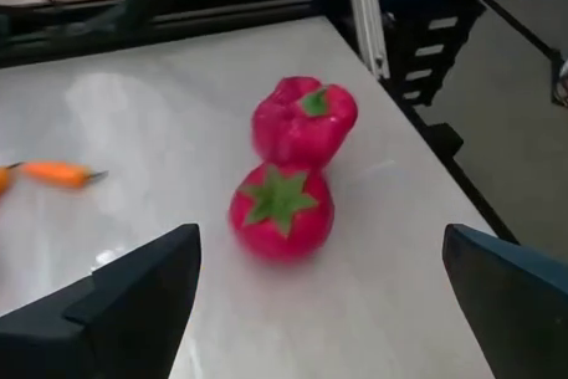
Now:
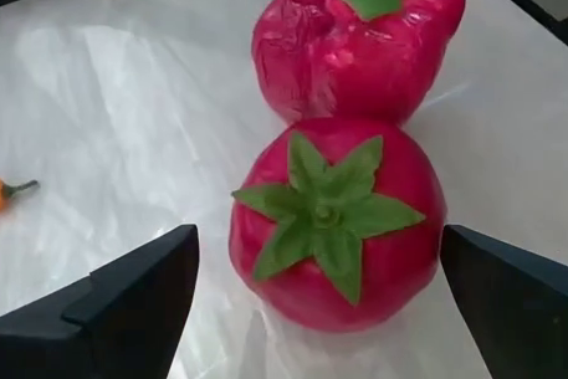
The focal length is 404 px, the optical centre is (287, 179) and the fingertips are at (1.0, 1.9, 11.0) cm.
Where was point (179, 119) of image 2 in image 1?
[199, 146]
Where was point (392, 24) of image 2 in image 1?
[320, 121]
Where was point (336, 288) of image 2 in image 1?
[279, 232]
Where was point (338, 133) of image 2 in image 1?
[289, 167]
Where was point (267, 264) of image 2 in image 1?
[247, 220]
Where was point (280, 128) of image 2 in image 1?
[257, 162]
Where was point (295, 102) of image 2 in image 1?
[269, 150]
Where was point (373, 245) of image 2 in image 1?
[297, 216]
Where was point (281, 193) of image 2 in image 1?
[258, 190]
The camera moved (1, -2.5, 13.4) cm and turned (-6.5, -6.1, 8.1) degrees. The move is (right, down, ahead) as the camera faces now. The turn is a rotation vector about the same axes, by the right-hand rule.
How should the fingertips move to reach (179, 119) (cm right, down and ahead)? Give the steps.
In image 1: (199, 146)
Lens distortion: small
Without the rotation = (199, 146) rotated by (6.5, 6.1, -8.1) degrees = (235, 110)
Parallax in x = 235 - 179 = 56 px
Pixels from centre = 235 - 287 = -52 px
Depth = (focal length · move right - pixels from centre · move ahead) / parallax = (404 · 1 - (-52) · 13.4) / 56 = (404 - (-696.8)) / 56 = 1100.8 / 56 = 19.7 cm
Right of the camera = (x - centre x) · depth / focal length = (179 - 287) · 19.7 / 404 = -5.3 cm
Down from the camera = (y - centre y) · depth / focal length = (119 - 179) · 19.7 / 404 = -2.9 cm
From the fingertips = (right, down, depth) - fingertips = (-5.3, -2.9, 19.7) - (1.0, 1.9, 11.0) = (-6.3, -4.8, 8.7) cm
If I closed now, would that point be between the fingertips? no
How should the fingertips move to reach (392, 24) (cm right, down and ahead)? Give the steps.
In image 1: (320, 121)
Lens distortion: small
Without the rotation = (320, 121) rotated by (6.5, 6.1, -8.1) degrees = (353, 65)
Parallax in y = 65 - 24 = 41 px
Pixels from centre = 65 - 179 = -114 px
Depth = (focal length · move down - pixels from centre · move ahead) / parallax = (404 · (-2.5) - (-114) · 13.4) / 41 = (-1010 - (-1527.6)) / 41 = 517.6 / 41 = 12.6 cm
Right of the camera = (x - centre x) · depth / focal length = (392 - 287) · 12.6 / 404 = 3.3 cm
Down from the camera = (y - centre y) · depth / focal length = (24 - 179) · 12.6 / 404 = -4.8 cm
From the fingertips = (right, down, depth) - fingertips = (3.3, -4.8, 12.6) - (1.0, 1.9, 11.0) = (2.3, -6.7, 1.6) cm
If I closed now, would that point be between the fingertips? no
